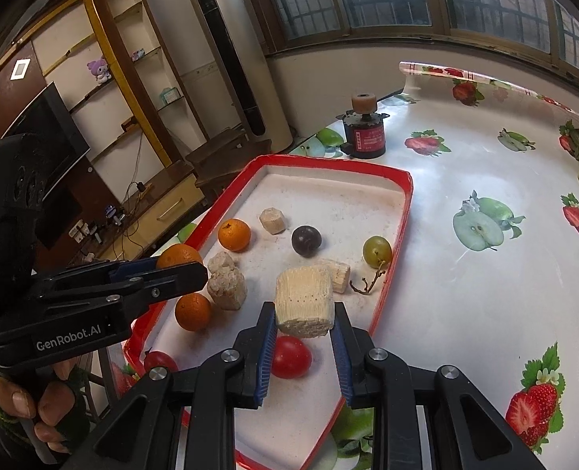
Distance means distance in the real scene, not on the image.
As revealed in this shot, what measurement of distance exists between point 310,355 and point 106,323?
13.1 centimetres

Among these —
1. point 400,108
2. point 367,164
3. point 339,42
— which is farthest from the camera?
point 339,42

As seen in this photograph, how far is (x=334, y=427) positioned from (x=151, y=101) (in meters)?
2.116

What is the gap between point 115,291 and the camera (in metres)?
0.091

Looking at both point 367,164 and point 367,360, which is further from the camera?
point 367,164

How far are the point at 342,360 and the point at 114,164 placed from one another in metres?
2.113

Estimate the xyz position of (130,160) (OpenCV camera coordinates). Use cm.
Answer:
(-129.1, -61.5, 159.6)

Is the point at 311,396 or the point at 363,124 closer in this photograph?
the point at 311,396

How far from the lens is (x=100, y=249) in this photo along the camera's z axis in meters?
1.335

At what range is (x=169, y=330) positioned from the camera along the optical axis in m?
0.218

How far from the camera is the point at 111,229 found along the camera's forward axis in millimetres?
1443

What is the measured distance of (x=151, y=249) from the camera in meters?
1.583

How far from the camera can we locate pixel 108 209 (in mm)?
1410

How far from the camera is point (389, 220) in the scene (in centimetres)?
23.2

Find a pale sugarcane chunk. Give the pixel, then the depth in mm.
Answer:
(304, 305), 106 mm

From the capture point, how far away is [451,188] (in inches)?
9.41

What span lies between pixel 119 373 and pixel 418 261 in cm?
31.9

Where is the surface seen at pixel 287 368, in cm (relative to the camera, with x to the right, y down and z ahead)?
(-0.2, 8.9, 14.5)
